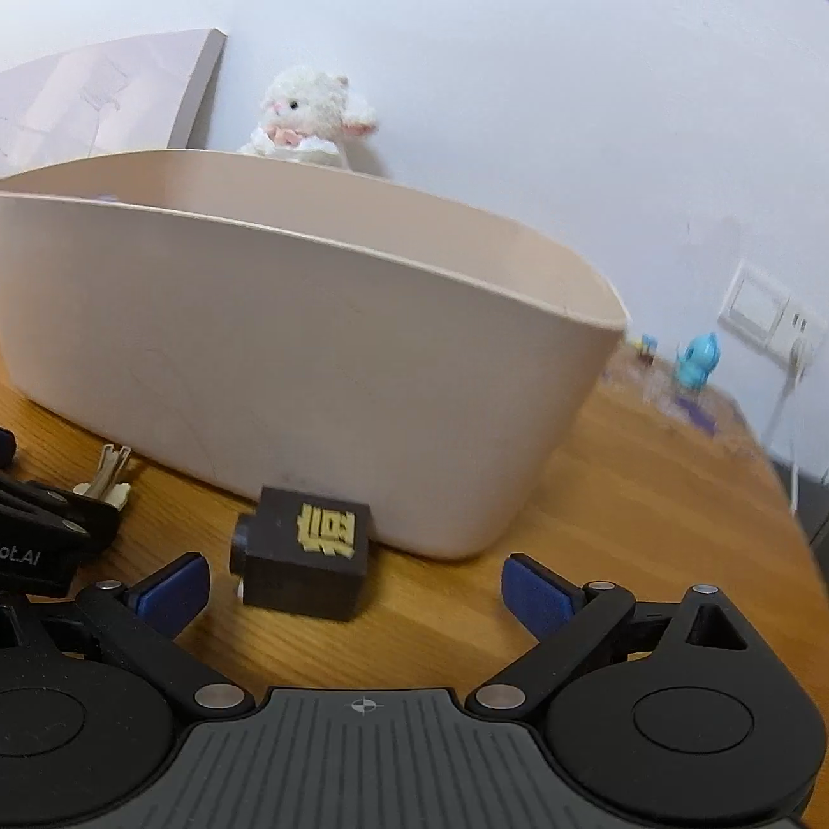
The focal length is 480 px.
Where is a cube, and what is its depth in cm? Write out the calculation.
Position in the image: (306, 552)
Edges: (235, 542), (369, 565)
Apparent size = √((369 − 235)² + (565 − 542)²) = 136 px
Physical size ≈ 4.3 cm
Depth = focal length × physical size / apparent size = 480 × 4.3 / 136 = 15.2 cm
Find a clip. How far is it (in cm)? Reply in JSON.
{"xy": [108, 479], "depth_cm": 17.9}
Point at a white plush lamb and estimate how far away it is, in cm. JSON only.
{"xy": [312, 115], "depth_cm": 44.4}
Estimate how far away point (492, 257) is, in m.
0.278
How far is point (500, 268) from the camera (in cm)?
28.0
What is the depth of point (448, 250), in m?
0.284
